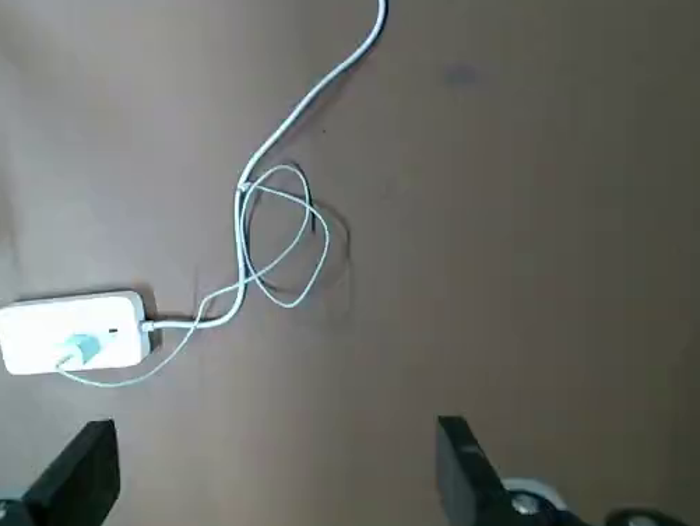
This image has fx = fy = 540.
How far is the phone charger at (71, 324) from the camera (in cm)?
66.4
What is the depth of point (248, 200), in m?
0.64
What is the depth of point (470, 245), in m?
0.62
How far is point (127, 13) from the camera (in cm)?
61.6
